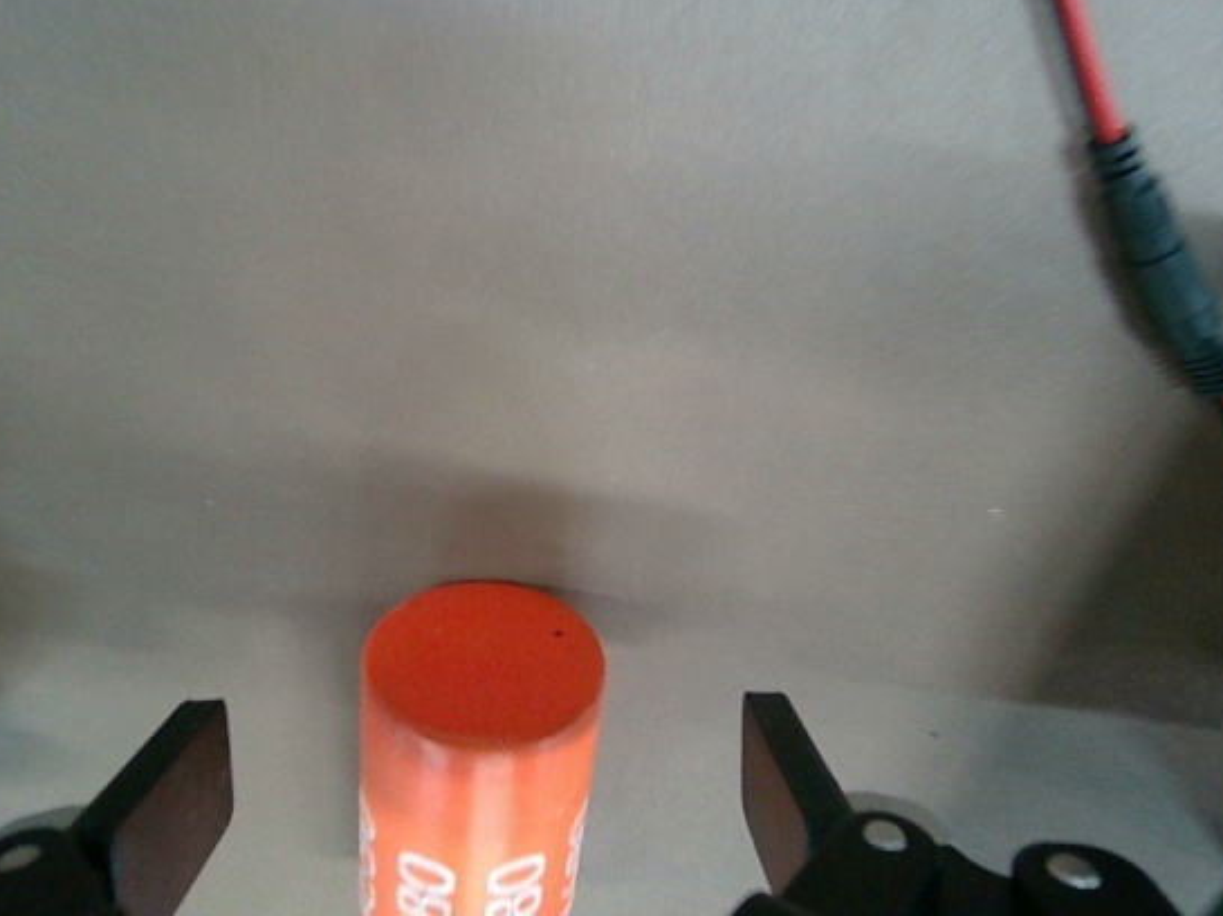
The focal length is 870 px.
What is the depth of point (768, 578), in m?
0.186
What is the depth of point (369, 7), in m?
0.134
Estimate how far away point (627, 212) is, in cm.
15.0
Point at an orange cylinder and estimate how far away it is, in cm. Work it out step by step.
Position in the image: (483, 739)
Endpoints: (360, 748), (595, 748)
Size in the image = 595 - 360 = 235 px
Real size ≈ 4.3 cm
Distance = focal length * real size / size in the image = 870 * 4.3 / 235 = 15.9 cm
